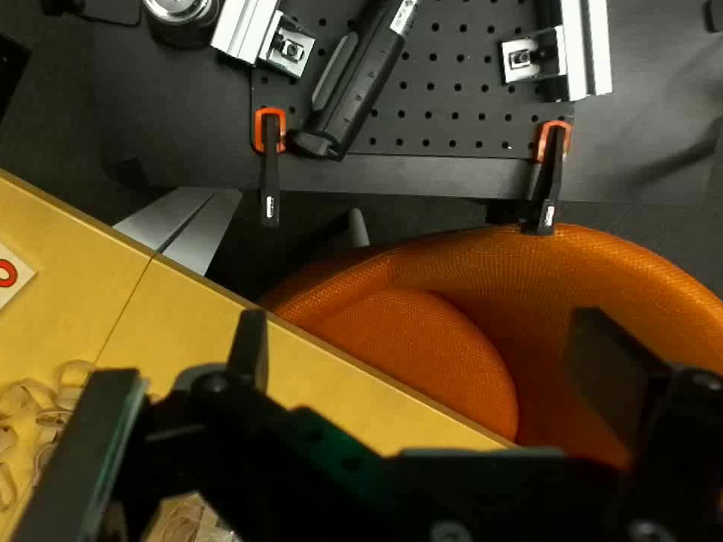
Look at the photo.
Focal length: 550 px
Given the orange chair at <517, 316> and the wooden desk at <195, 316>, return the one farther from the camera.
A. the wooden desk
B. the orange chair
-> B
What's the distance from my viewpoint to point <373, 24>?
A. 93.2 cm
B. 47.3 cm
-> B
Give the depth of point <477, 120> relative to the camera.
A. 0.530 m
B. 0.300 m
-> A
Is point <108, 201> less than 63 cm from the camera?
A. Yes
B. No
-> B
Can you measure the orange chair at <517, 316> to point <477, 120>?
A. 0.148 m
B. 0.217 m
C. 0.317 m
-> C
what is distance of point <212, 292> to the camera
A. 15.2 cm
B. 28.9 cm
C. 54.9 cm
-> C
